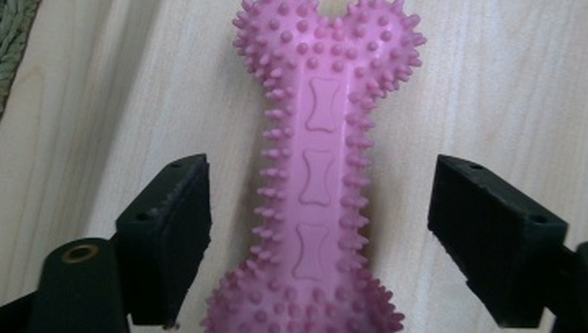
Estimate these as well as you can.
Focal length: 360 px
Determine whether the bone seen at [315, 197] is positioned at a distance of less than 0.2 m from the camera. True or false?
true
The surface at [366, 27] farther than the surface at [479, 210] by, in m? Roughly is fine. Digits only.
0.02
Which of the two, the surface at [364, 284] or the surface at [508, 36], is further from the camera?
surface at [508, 36]
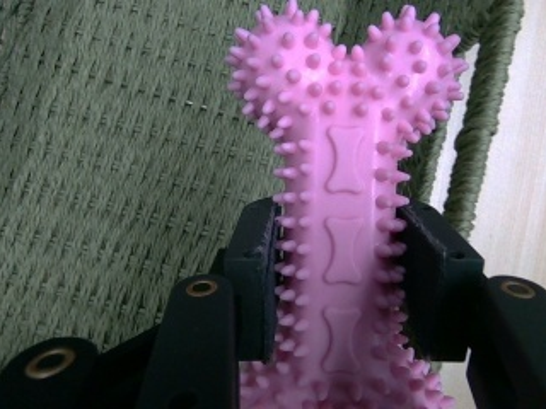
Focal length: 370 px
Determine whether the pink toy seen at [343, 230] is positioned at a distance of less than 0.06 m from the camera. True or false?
false
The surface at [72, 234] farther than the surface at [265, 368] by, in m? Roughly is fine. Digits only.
0.16
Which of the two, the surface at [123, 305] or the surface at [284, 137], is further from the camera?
surface at [123, 305]
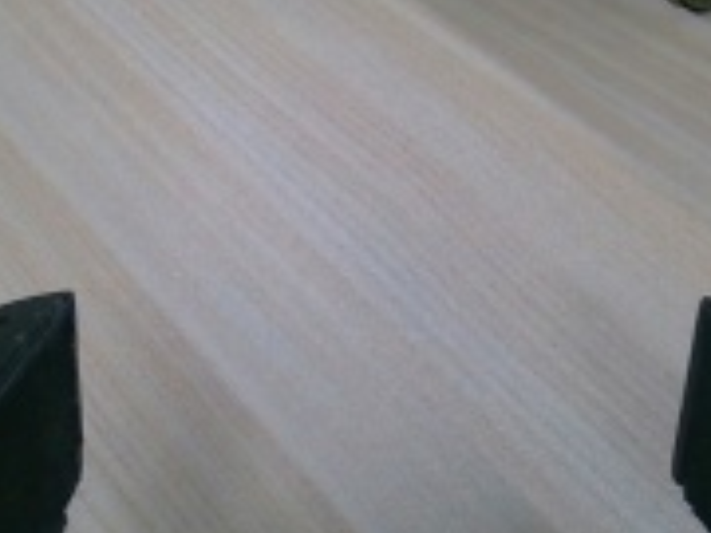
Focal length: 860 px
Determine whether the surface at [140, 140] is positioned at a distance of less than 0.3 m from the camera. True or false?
true
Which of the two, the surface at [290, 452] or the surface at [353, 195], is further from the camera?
surface at [353, 195]
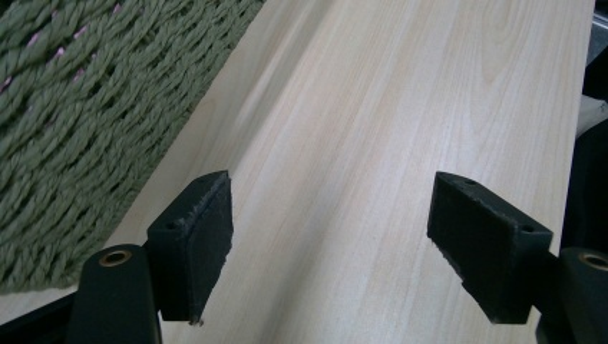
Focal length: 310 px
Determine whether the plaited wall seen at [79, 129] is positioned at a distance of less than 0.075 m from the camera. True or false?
false
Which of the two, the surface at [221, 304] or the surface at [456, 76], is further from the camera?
surface at [456, 76]
